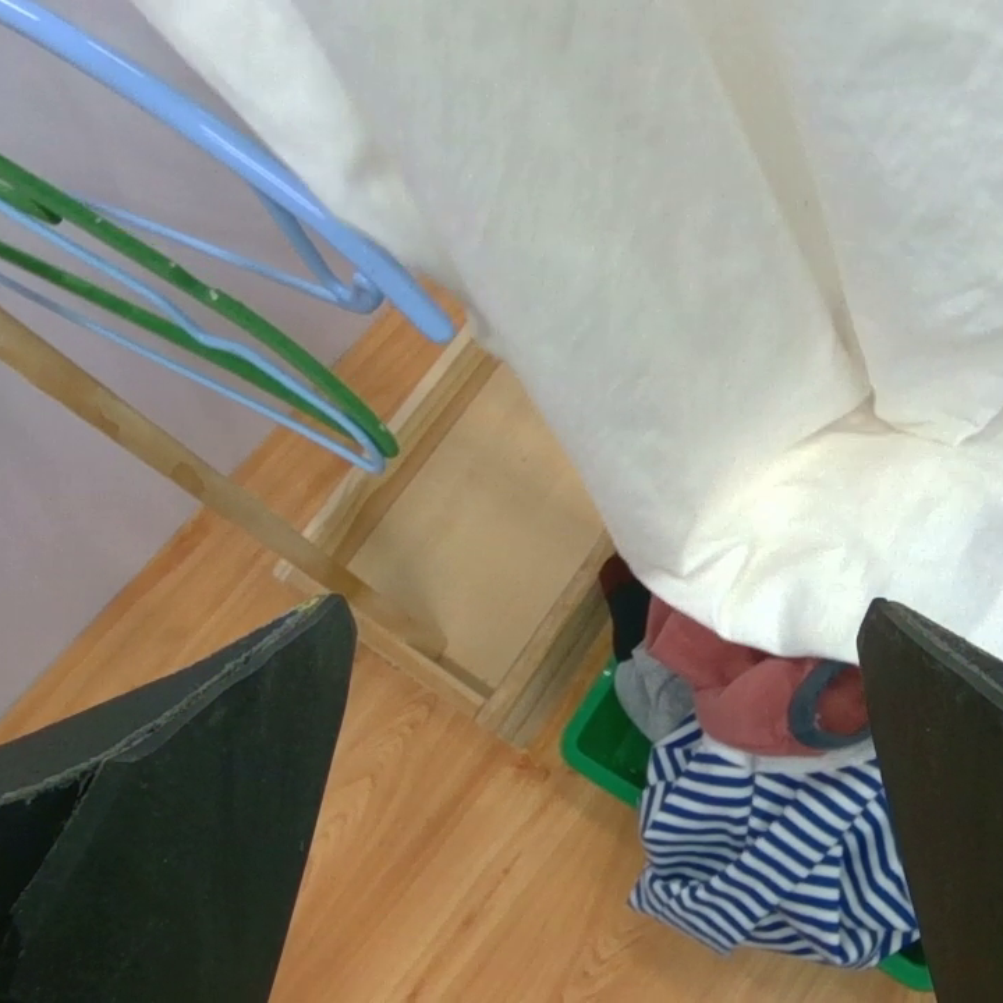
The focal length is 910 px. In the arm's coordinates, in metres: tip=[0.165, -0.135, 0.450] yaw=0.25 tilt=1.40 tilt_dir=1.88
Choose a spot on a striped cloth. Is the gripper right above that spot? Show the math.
Striped cloth: pixel (773, 875)
Where the gripper would land: (820, 885)
Gap right in the image ≈ -0.020 m
Gap up in the image ≈ 0.005 m
Image right, in the arm's axes = (cos(yaw), sin(yaw)) = (cos(0.25), sin(0.25)) = (0.969, 0.247)
Image up, in the arm's axes = (-sin(yaw), cos(yaw)) = (-0.247, 0.969)
Move = gap right × image right + gap up × image up = -0.020 × (0.969, 0.247) + 0.005 × (-0.247, 0.969) = (-0.021, 0.000) m
New position = tip + move = (0.165, -0.135) + (-0.021, 0.000) = (0.144, -0.135) m
Distance to move = √((-0.021)² + 0.000²) = 0.021 m
Lined up (within 0.02 m)? 0.021 ≥ 0.02, so no
